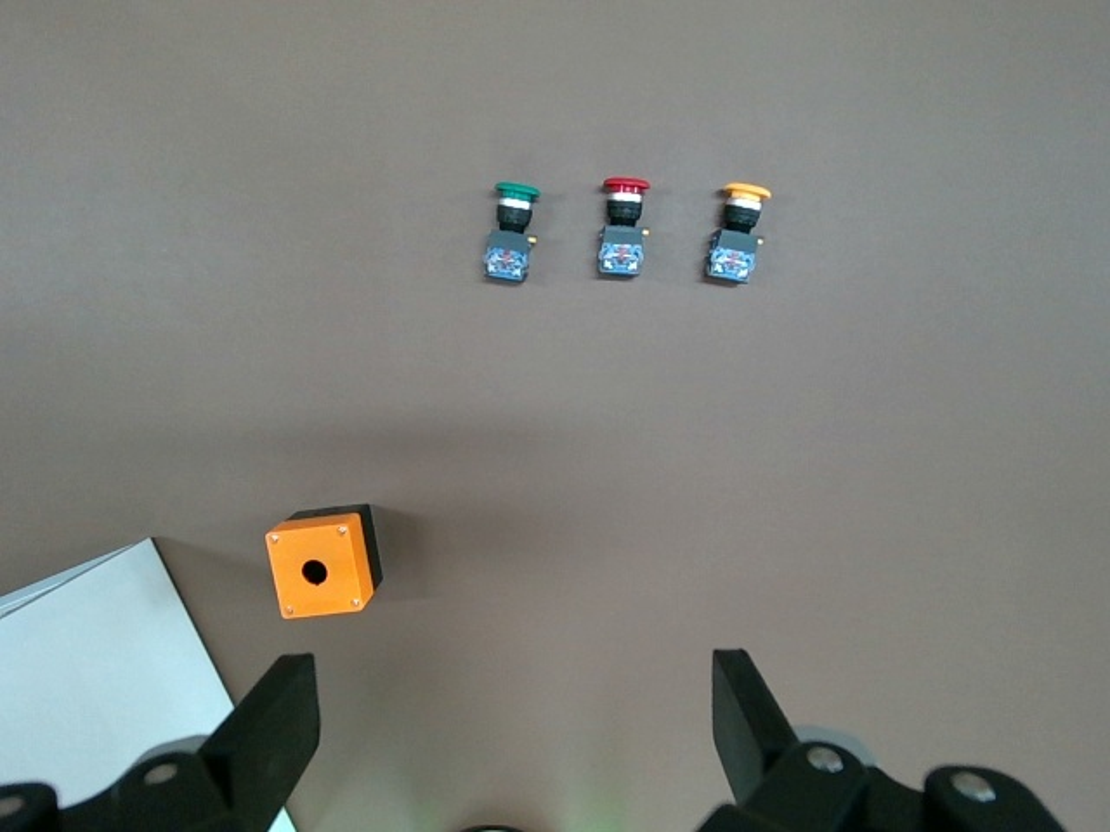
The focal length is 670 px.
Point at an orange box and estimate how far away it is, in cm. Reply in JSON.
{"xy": [325, 564], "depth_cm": 56.0}
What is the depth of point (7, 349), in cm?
59.9
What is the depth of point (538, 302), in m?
0.587
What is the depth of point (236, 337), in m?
0.596
